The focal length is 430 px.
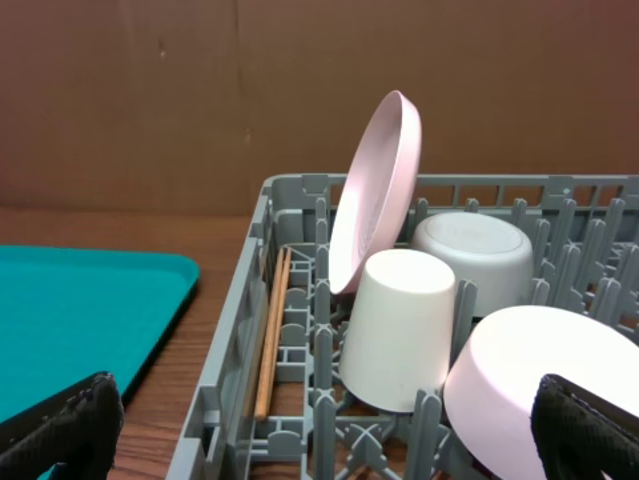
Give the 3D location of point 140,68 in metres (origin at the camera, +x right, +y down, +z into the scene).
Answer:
(-0.234, -0.224, 0.564)

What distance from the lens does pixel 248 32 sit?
0.53m

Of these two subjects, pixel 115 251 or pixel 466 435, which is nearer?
pixel 466 435

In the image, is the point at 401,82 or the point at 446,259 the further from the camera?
the point at 401,82

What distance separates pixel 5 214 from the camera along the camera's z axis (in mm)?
659

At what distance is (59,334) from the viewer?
0.40 metres

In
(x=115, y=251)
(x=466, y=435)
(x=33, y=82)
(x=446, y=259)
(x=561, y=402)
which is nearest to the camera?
(x=561, y=402)

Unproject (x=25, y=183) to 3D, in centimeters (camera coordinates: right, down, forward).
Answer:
(-45.3, -8.7, 66.8)

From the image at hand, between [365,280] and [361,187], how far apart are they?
202 millimetres

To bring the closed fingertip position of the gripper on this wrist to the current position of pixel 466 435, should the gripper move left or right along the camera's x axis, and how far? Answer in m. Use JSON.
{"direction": "right", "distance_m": 0.079}

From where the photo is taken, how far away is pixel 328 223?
1.668ft

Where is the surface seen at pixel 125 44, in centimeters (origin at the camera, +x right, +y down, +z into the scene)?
(-24.8, -25.0, 55.3)

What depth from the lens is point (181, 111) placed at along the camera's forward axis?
1.921ft

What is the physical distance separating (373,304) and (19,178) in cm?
65.2

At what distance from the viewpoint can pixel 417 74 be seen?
54.0 centimetres

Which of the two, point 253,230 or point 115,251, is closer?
point 253,230

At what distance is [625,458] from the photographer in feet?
0.22

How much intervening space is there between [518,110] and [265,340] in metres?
0.44

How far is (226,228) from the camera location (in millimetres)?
607

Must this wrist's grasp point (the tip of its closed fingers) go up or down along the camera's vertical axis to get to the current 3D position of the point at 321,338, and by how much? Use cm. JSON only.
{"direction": "down", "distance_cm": 2.3}

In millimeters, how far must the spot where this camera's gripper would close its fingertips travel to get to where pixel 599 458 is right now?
52

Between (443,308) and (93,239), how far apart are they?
0.50 metres

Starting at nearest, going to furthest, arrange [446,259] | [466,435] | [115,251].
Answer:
[466,435], [446,259], [115,251]

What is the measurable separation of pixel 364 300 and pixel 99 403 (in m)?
0.19

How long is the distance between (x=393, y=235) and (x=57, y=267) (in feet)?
1.35

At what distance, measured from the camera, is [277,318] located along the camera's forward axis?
376 millimetres

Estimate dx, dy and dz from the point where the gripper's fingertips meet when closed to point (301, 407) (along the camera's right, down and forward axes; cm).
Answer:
(-1.4, 8.8, 22.2)
